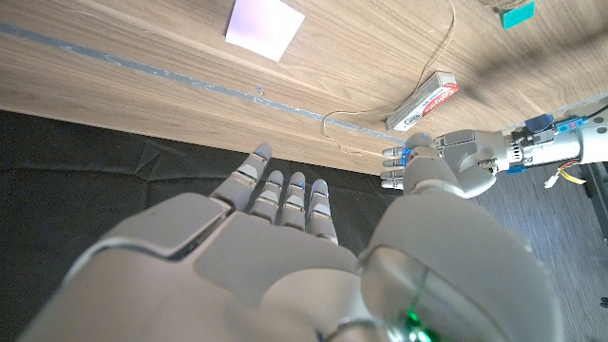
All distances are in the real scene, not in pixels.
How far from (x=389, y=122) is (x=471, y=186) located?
215mm

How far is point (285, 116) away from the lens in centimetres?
46.8

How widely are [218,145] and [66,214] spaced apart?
0.335m

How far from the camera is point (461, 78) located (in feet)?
1.219

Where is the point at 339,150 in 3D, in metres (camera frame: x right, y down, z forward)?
(0.099, -0.079, 0.650)

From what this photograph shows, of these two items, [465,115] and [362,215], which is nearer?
[465,115]

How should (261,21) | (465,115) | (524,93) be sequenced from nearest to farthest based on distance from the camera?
(261,21) → (524,93) → (465,115)

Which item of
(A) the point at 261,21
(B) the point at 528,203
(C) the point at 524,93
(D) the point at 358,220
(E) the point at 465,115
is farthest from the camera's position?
(B) the point at 528,203

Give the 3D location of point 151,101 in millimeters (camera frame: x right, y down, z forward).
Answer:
(-300, -137, 405)

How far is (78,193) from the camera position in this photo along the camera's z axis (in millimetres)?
461

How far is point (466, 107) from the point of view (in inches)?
17.92

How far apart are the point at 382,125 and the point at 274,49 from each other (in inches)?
12.56

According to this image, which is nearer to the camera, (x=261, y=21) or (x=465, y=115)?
(x=261, y=21)

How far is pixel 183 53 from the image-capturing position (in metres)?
0.307

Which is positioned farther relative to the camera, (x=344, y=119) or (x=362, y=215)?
(x=362, y=215)

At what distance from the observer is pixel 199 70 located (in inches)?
13.32

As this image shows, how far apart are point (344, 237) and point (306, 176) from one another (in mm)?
235

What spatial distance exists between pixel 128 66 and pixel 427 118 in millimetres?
582

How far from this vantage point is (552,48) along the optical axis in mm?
317

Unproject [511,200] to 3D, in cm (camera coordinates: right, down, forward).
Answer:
(148.2, 15.1, 153.2)

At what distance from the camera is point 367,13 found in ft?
0.853

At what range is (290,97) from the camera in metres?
0.406

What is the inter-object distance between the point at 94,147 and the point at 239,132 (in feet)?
1.085
